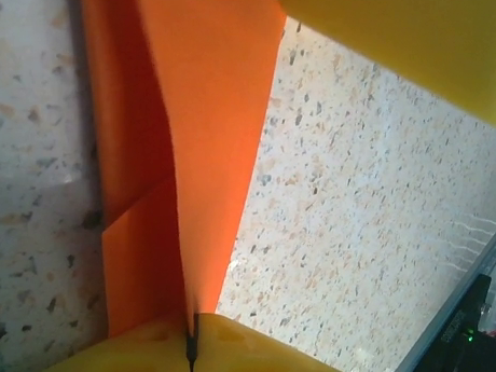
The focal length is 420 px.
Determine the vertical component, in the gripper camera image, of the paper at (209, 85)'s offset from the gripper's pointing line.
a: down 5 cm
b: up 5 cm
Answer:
b
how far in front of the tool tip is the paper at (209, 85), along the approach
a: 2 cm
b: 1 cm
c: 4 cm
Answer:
b
